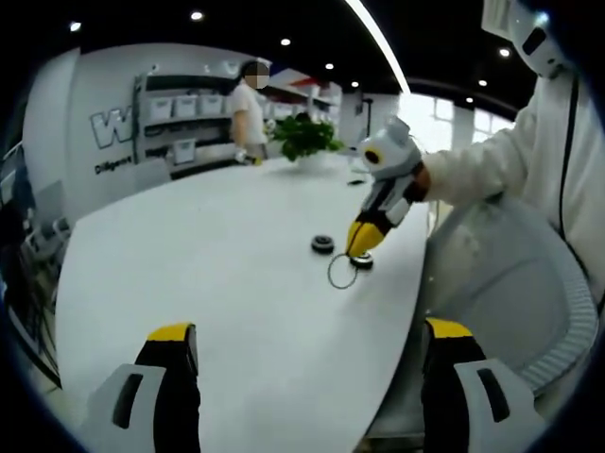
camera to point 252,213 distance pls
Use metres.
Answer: About 0.523 metres
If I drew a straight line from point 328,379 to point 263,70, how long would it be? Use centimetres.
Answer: About 184.9 centimetres
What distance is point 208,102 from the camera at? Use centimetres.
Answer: About 173.9 centimetres
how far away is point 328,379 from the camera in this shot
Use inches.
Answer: About 6.3 inches
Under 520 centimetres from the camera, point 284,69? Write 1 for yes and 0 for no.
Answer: 1
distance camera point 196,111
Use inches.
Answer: About 69.2 inches
